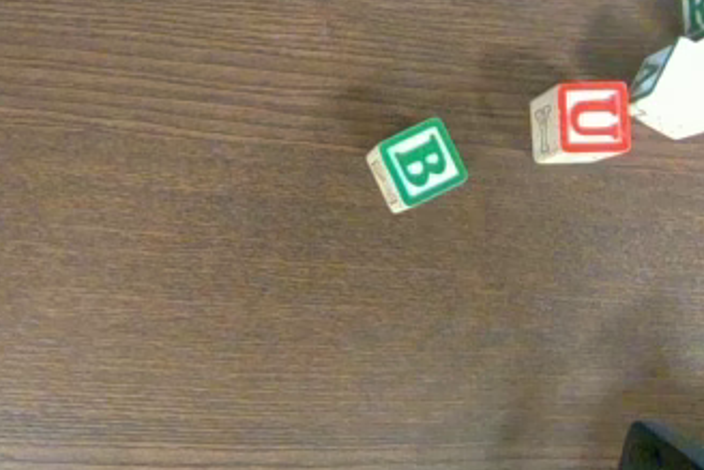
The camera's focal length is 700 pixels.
From the wrist camera view, is the pale block at pixel (687, 80) on the gripper's left side?
Answer: nope
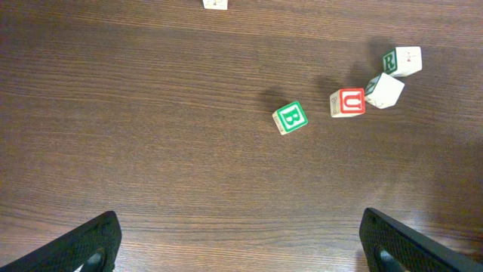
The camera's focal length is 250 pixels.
From the wrist camera view, is the pale block at pixel (385, 88) on the gripper's left side?
Answer: nope
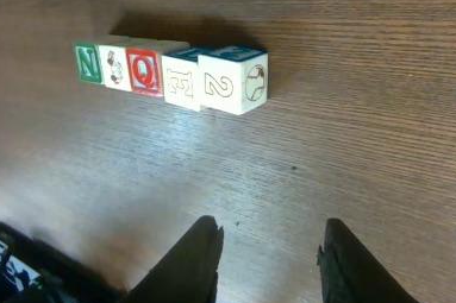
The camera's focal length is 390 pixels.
From the wrist camera view, is the pale block at pixel (232, 65) on the gripper's left side?
Answer: yep
